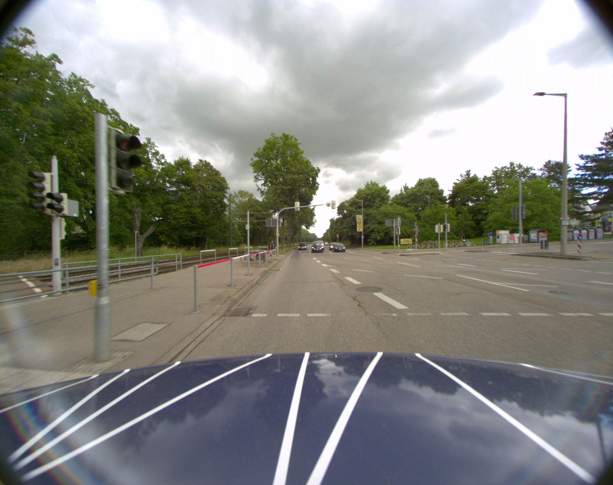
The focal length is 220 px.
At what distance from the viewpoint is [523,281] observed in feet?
24.5

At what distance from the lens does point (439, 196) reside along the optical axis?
47.9 m

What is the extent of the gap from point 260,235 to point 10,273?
182 feet

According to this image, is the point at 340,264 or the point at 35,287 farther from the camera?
the point at 340,264

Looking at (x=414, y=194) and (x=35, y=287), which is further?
(x=414, y=194)

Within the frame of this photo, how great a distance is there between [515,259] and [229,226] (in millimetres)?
43520

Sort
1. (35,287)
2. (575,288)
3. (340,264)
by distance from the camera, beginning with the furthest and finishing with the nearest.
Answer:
(340,264) → (35,287) → (575,288)

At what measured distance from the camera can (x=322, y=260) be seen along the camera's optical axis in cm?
1747

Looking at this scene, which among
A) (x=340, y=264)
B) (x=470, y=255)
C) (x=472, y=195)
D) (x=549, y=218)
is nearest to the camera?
(x=340, y=264)

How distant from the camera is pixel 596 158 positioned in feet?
123

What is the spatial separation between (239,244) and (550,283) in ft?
165

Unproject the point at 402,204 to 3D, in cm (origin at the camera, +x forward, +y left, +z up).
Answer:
(4643, -2040, 859)

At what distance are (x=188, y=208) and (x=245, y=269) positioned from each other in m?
22.1

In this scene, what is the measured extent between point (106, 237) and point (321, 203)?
22.9m

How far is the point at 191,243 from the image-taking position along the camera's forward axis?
35.6 metres

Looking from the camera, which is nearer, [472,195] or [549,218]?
[549,218]

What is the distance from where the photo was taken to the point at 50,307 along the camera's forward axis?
5.42 m

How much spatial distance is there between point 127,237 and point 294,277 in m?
24.0

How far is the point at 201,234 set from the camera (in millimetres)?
30791

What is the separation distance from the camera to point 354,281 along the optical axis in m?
8.33

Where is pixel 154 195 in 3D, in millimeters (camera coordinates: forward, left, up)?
(26779, 19094, 6090)

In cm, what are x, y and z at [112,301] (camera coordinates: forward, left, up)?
(595, 538, -155)

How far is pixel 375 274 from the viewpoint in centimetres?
954
